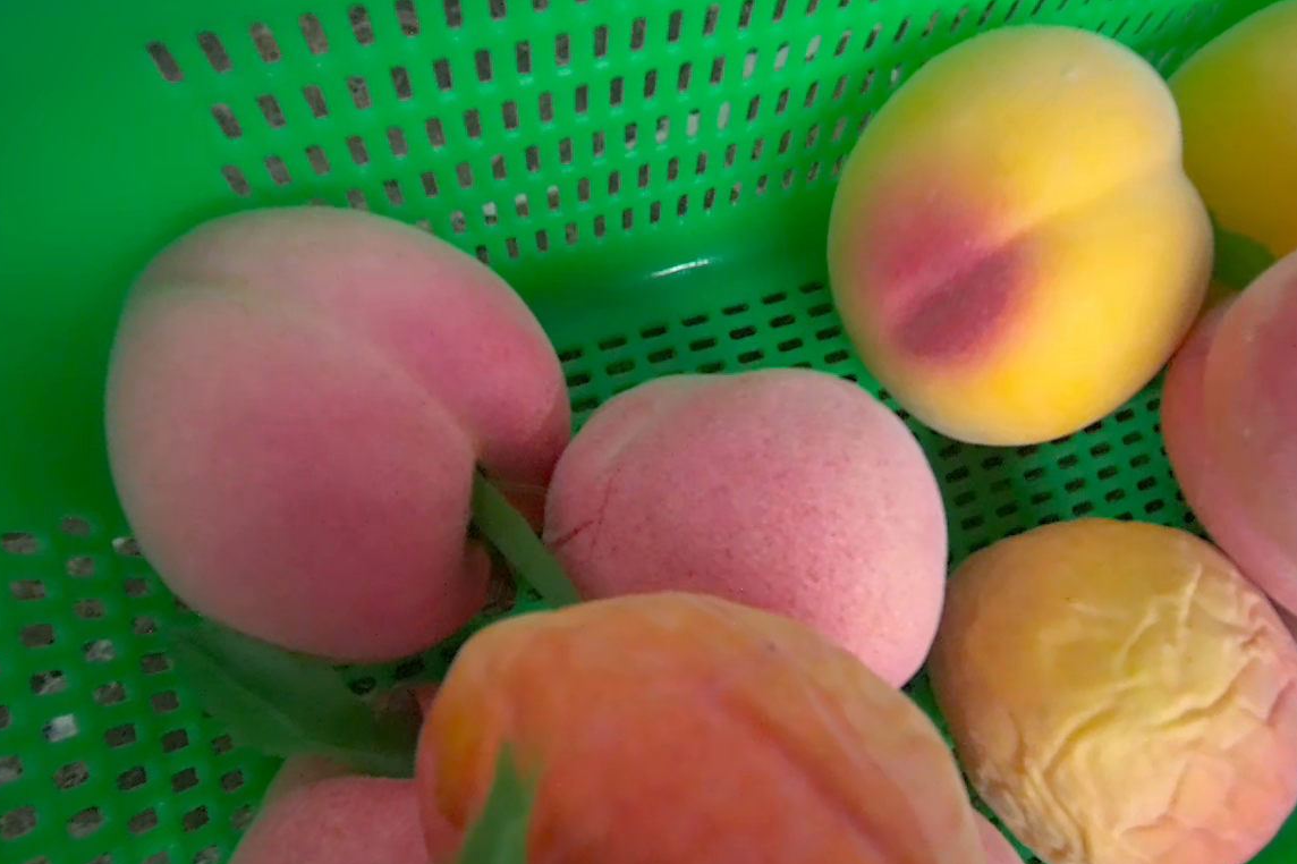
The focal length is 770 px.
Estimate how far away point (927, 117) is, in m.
0.15
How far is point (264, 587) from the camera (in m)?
0.12
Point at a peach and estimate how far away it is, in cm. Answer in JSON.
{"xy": [753, 490], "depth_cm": 11.6}
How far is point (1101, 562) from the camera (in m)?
0.16
